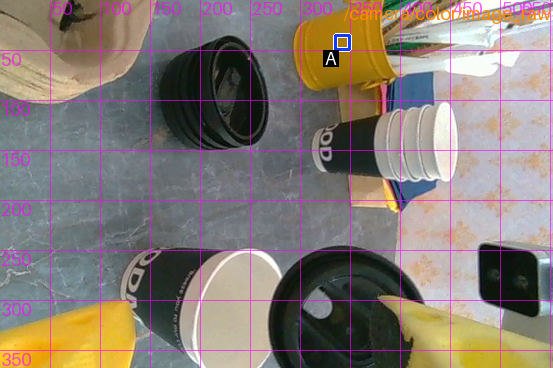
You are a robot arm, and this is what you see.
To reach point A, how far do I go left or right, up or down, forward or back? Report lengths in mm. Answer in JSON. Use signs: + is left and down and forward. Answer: {"left_mm": -104, "down_mm": -23, "forward_mm": 390}
